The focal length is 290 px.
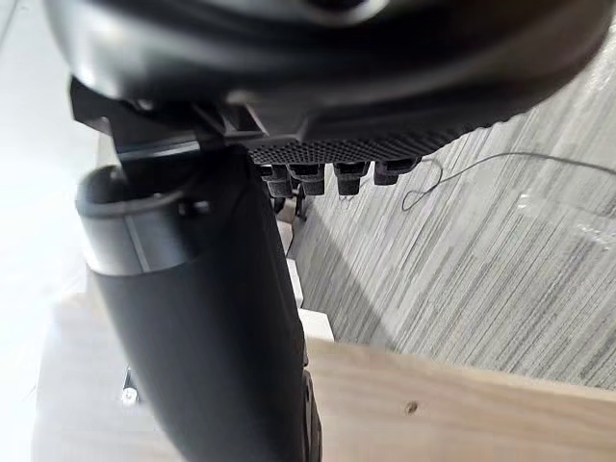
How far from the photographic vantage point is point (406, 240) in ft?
4.497

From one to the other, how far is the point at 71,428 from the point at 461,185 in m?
1.250

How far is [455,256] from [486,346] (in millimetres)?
323

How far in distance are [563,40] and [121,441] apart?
0.747 ft

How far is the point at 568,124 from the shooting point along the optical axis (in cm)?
81.4

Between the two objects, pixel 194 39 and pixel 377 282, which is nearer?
pixel 194 39

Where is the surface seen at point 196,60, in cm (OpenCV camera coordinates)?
(-1.8, -2.7, 4.4)

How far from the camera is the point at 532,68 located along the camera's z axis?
0.159 feet

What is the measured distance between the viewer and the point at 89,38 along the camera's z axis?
4.3 centimetres

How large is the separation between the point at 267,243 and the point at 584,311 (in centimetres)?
89.3

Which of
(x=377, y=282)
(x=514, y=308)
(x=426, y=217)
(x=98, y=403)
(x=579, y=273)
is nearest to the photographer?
(x=98, y=403)

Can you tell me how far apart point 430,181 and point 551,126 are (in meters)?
0.505

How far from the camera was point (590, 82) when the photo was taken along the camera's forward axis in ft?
2.567

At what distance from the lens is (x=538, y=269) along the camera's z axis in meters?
0.790

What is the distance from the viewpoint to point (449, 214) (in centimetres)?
115.8

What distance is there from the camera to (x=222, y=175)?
0.055 m

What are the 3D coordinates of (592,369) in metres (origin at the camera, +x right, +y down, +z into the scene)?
(0.603, 0.292, 0.622)

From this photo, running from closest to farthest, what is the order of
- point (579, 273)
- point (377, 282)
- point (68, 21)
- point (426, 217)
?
point (68, 21) < point (579, 273) < point (426, 217) < point (377, 282)

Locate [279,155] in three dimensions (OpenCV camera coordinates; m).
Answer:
(-0.009, -0.021, 0.075)

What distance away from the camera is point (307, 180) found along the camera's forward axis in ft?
0.386

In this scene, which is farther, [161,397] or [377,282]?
[377,282]

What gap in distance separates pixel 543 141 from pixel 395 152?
1.067 metres

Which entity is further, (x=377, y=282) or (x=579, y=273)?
(x=377, y=282)
